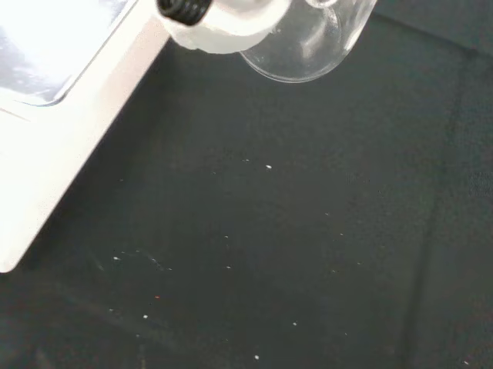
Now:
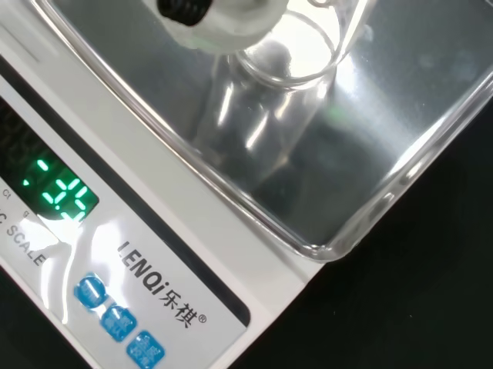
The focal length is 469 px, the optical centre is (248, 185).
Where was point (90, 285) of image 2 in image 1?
out of view
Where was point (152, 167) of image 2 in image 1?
out of view
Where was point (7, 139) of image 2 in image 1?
out of view
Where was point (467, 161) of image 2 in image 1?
[185, 68]
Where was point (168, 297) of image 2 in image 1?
out of view
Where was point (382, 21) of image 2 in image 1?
out of view
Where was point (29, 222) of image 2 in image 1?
out of view
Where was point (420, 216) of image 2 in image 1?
[163, 108]
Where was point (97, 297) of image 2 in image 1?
out of view
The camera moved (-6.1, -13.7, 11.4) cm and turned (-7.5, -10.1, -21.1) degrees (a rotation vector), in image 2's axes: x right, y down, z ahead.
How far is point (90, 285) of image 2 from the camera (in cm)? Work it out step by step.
In image 1: out of view, so can't triangulate
Depth ≈ 19.2 cm
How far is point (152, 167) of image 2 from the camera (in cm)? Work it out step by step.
In image 1: out of view, so can't triangulate
Depth ≈ 18.5 cm
